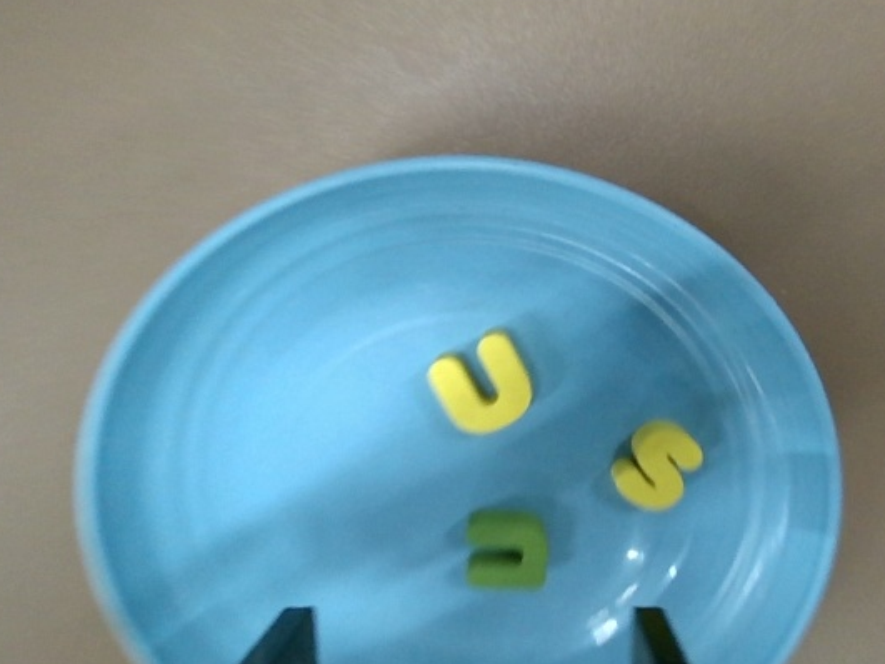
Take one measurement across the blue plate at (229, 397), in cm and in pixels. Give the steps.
True size: about 19.3 cm
Edge pixels: (75, 467), (840, 467)
Size in the image = 840 - 75 = 765 px
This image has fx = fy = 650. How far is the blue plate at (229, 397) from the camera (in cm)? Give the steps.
Depth = focal length * true size / size in the image = 650 * 19.3 / 765 = 16.4 cm
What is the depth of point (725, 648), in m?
0.192
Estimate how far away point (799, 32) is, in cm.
15.3
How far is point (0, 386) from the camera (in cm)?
17.8
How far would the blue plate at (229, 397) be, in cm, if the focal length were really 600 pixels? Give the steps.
Depth = focal length * true size / size in the image = 600 * 19.3 / 765 = 15.1 cm
